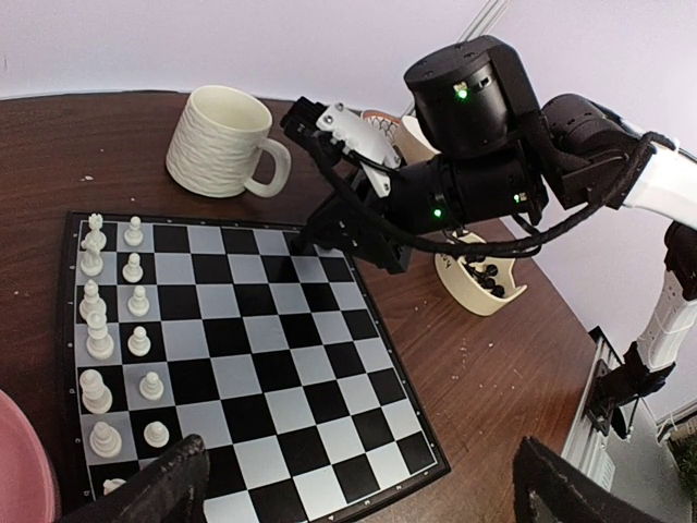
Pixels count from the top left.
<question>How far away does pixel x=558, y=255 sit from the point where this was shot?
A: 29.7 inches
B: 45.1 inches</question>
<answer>A: 29.7 inches</answer>
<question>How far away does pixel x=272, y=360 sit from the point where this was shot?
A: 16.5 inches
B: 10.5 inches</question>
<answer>B: 10.5 inches</answer>
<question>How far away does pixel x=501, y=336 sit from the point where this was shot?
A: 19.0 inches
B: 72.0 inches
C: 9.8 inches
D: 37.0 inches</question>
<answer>A: 19.0 inches</answer>
